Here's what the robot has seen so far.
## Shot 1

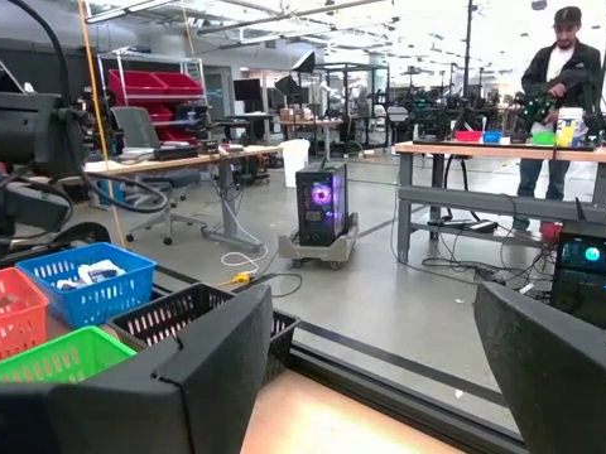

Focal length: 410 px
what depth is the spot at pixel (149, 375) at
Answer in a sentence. Its depth is about 61 millimetres.
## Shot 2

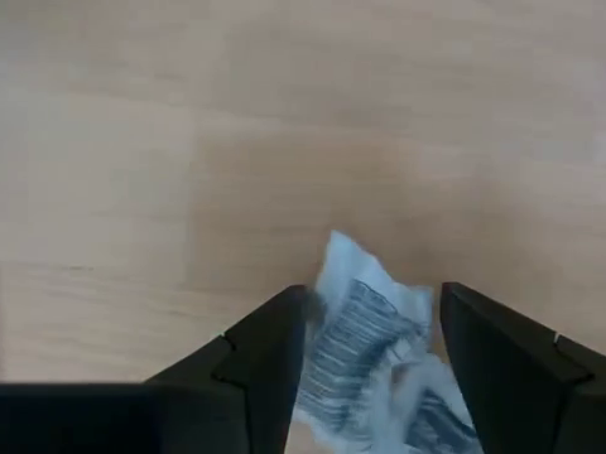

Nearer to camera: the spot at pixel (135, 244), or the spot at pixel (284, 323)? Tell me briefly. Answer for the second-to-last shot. Going with the spot at pixel (284, 323).
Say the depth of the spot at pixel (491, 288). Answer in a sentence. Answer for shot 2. The camera is 105 millimetres from the spot at pixel (491, 288).
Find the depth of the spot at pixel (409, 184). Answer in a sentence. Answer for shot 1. That's 2470 millimetres.
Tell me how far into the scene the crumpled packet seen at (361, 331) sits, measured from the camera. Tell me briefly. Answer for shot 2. 105 millimetres or so.
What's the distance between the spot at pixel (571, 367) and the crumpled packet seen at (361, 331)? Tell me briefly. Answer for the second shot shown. 53 millimetres or so.
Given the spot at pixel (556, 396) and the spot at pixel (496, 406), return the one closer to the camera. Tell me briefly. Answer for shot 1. The spot at pixel (556, 396), I think.
